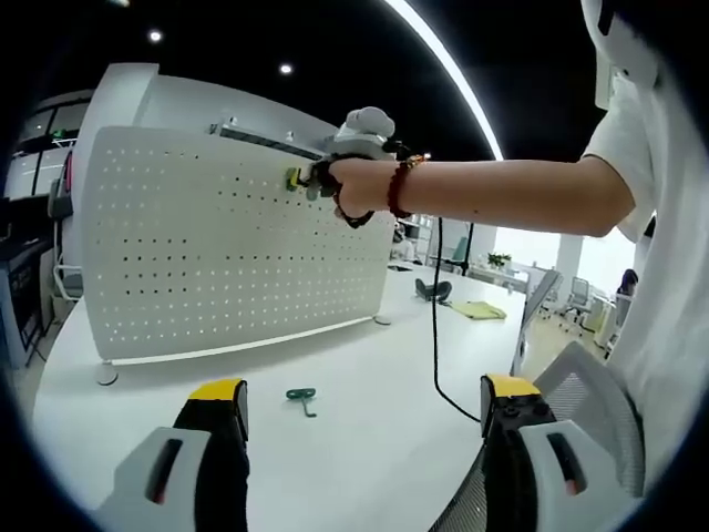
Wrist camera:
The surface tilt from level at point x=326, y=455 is 0 degrees.
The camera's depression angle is 10 degrees.
